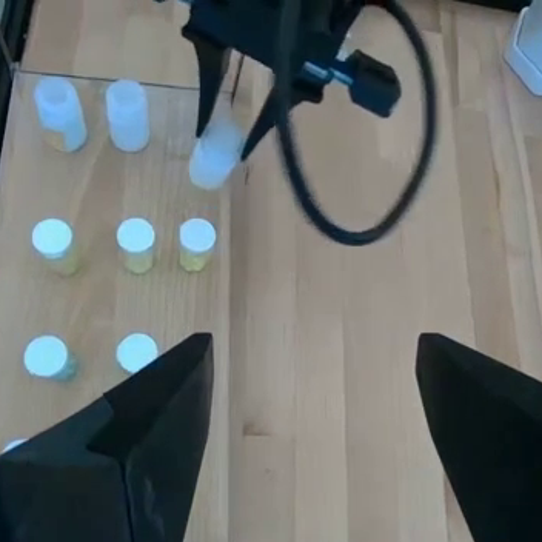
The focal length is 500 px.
- Which direction would be a mistaken instruction for sliding from the small medicine bottle at [53, 239] over to the white cap at [137, 347] in this image, right or left?
- Left
- If the white cap at [137, 347] is pushed straight away from the small medicine bottle at [53, 239], which way does the white cap at [137, 347] slide in the image, left or right?
- Right
